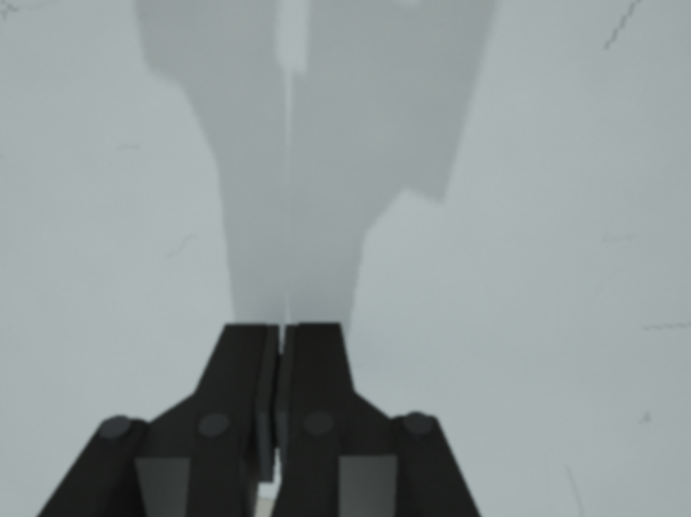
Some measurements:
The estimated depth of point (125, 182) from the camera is 10.6 cm.
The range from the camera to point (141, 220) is 11.0 cm.
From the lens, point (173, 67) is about 9.2 cm away.
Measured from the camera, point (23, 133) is 10.5 cm away.
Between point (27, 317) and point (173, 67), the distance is 7.9 cm.
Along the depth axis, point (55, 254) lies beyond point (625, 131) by 3.5 cm.
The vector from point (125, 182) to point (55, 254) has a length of 2.9 cm.
